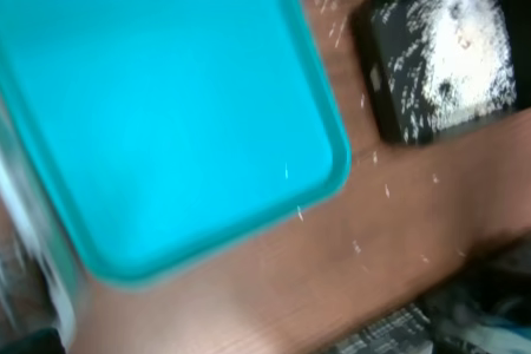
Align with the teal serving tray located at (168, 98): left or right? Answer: My answer: left.
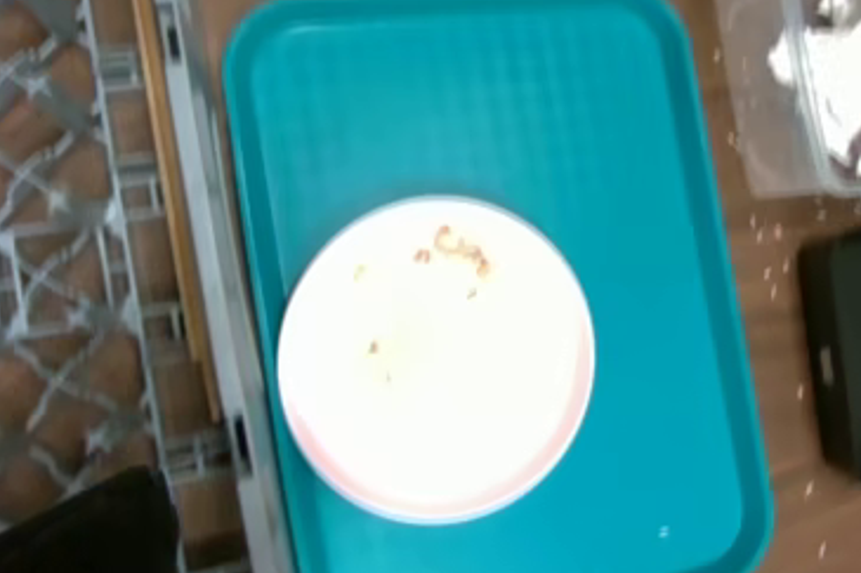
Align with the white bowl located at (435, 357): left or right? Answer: My answer: left.
